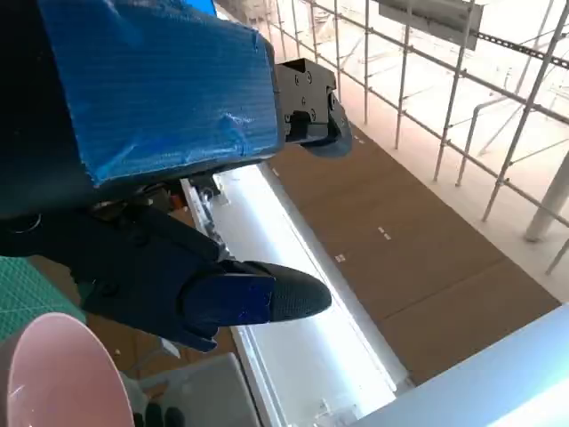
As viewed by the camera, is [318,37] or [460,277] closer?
[460,277]

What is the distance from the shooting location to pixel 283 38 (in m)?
4.418

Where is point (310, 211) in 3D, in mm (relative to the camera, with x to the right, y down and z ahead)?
(202, -33, 2591)

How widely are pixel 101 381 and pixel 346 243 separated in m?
2.061

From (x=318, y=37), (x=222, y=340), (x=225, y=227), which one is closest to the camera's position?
(x=222, y=340)

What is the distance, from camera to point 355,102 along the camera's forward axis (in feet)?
11.853

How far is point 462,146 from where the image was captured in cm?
277.8

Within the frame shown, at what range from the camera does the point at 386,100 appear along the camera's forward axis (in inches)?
130.08

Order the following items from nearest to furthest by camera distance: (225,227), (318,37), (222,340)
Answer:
(222,340) < (225,227) < (318,37)

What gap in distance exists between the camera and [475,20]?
234.5 centimetres

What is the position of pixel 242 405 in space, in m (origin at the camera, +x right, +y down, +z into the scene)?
(-0.174, 0.800, 1.463)

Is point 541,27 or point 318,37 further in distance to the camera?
point 318,37

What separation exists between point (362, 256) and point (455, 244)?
58.8 centimetres

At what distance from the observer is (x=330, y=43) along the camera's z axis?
396.1cm

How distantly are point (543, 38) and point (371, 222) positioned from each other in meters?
1.699

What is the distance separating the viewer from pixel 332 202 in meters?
2.608

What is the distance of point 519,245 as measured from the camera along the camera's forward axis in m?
2.303

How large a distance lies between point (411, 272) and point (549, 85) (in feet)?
5.243

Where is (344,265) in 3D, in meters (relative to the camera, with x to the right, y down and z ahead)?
(0.389, 0.317, 2.226)

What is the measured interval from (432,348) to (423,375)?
6.03 inches

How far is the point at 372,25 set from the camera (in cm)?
338.1

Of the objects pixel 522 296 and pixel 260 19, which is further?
pixel 260 19

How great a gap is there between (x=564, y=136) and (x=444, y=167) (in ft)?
2.567
